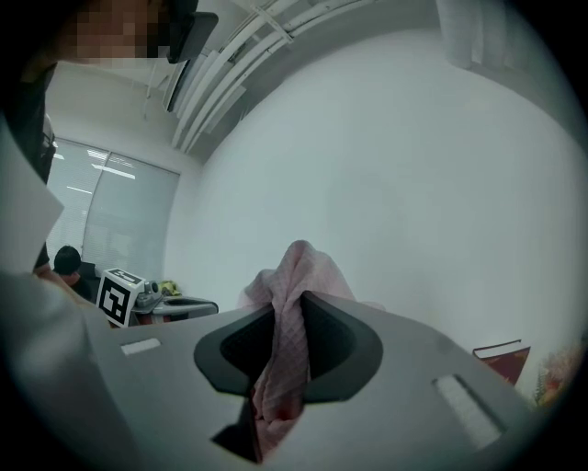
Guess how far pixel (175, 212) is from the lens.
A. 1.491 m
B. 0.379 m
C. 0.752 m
A

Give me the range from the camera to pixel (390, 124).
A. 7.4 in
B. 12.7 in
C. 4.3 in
B

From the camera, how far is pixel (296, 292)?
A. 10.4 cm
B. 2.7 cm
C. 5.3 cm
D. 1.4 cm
A

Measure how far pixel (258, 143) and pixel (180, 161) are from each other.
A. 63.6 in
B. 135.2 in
A

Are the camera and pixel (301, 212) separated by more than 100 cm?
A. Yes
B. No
B

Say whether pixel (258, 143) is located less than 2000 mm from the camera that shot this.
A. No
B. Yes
B

